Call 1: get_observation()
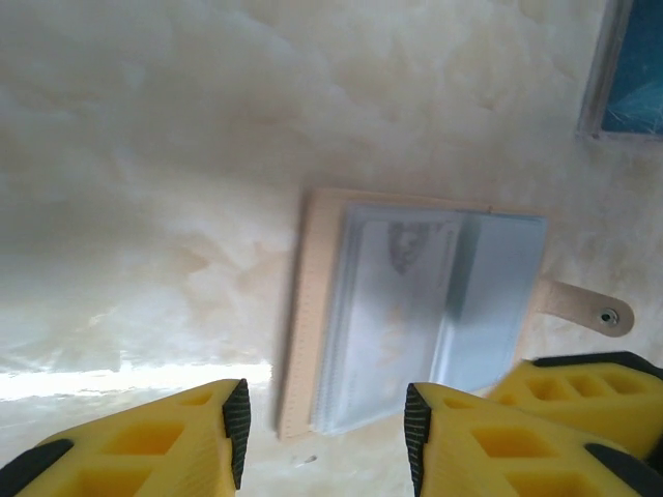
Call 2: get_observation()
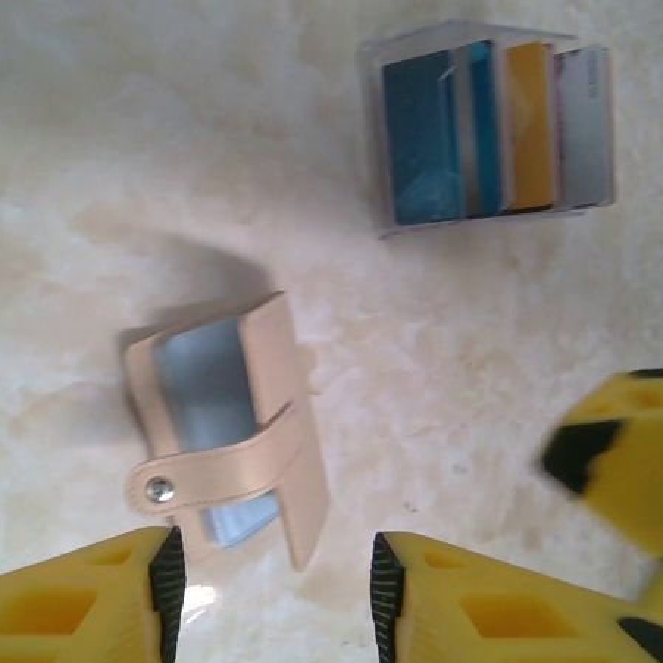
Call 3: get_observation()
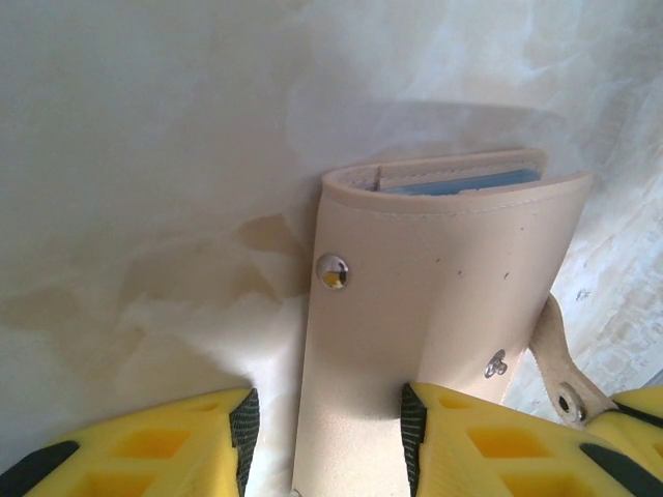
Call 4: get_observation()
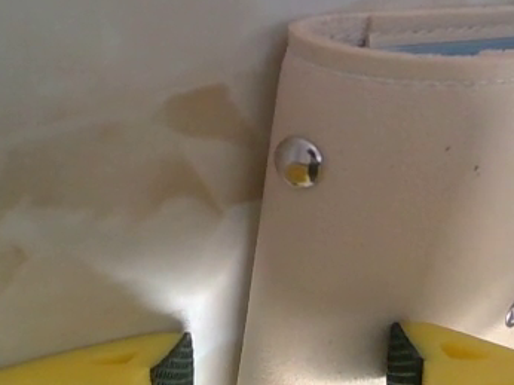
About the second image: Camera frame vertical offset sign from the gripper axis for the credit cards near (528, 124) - up
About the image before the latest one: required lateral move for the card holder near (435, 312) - right
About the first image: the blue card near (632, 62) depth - 21.2 centimeters
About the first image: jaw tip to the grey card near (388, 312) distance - 9.4 centimeters
